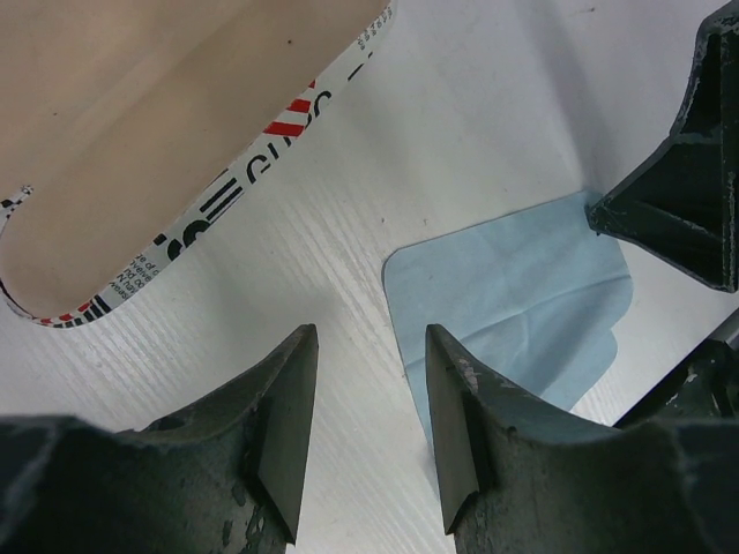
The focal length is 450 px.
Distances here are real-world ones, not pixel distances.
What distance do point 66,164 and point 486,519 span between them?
0.17m

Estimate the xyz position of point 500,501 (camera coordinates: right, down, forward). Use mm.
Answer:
(18, 32, 64)

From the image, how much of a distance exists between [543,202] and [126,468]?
0.22 meters

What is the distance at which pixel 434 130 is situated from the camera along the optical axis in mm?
205

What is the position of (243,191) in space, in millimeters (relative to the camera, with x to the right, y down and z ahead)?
(-41, -26, 138)

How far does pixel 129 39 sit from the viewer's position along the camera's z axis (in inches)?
6.37

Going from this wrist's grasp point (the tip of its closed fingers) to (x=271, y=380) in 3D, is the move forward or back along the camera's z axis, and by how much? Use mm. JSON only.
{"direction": "back", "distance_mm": 54}

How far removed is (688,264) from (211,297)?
19.8 centimetres

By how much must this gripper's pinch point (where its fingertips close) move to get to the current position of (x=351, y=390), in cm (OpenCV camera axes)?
(-0.9, 3.2, 5.2)

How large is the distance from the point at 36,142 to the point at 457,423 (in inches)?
6.59

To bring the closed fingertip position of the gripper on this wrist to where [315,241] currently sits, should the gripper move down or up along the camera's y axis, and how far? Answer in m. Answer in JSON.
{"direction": "up", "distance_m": 0.034}

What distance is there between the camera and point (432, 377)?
12.7 centimetres

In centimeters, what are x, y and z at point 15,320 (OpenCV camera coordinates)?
(-12.7, 1.6, 15.6)

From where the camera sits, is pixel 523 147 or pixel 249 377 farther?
pixel 523 147

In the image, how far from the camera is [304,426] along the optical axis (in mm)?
119

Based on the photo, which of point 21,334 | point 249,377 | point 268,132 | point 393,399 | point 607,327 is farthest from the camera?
point 607,327

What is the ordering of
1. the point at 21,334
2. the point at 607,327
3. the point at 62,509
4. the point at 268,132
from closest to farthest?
1. the point at 62,509
2. the point at 268,132
3. the point at 21,334
4. the point at 607,327

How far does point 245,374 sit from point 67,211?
0.11 metres

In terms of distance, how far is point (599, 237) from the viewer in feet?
0.80

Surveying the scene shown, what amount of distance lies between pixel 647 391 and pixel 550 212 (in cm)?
12.8

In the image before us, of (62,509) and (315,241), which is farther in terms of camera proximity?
(315,241)

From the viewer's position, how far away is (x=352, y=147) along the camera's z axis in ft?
0.63

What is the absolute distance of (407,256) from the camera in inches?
8.06

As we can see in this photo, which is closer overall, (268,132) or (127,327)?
(268,132)

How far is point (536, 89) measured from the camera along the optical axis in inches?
8.74

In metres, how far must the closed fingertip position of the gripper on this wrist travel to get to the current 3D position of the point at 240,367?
0.07

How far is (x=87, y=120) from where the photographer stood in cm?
15.9
